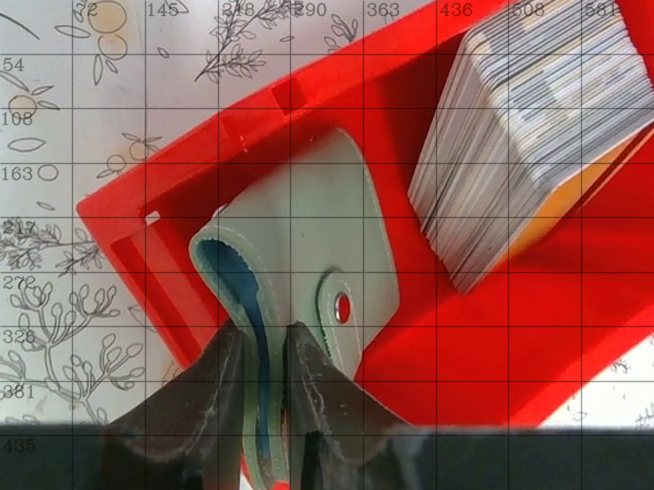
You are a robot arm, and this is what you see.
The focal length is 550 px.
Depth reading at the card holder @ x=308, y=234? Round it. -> 6 in
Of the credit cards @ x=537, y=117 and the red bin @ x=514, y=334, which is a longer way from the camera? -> the red bin
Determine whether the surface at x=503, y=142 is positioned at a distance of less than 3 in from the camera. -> nope
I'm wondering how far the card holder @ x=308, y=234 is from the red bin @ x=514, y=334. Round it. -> 3 in
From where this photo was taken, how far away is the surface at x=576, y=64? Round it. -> 7 in
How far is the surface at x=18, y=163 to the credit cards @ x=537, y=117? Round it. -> 6 in
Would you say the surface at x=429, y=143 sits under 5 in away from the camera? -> nope
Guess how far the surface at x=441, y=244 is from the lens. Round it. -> 9 in
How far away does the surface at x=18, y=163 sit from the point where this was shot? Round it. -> 7 in
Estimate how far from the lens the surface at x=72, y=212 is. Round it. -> 7 in
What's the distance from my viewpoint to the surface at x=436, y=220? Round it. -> 9 in
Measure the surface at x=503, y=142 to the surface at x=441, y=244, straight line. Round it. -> 3 in
